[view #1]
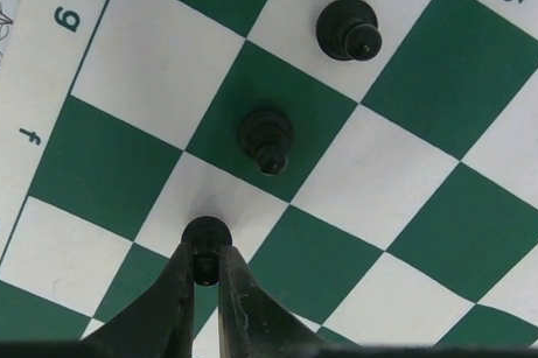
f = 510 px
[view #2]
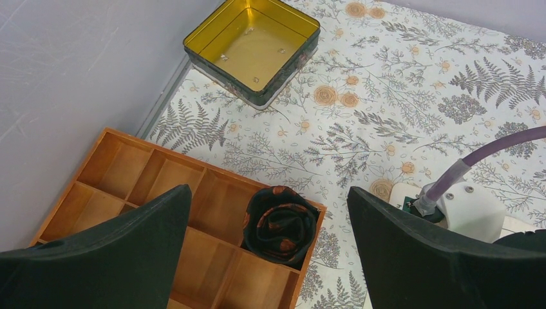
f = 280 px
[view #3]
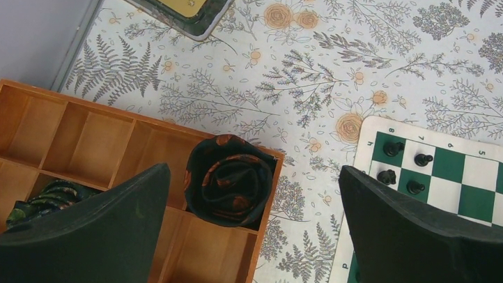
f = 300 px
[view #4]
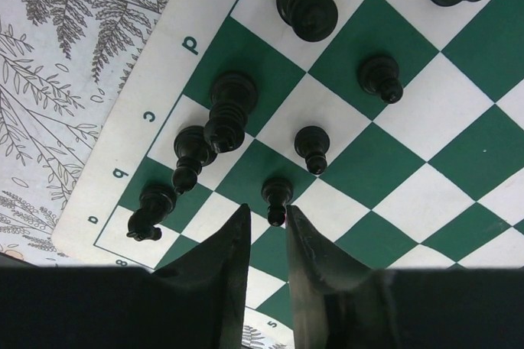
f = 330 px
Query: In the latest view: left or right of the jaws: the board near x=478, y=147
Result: right
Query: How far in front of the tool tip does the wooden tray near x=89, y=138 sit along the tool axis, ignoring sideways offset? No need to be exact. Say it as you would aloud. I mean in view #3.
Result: sixteen centimetres
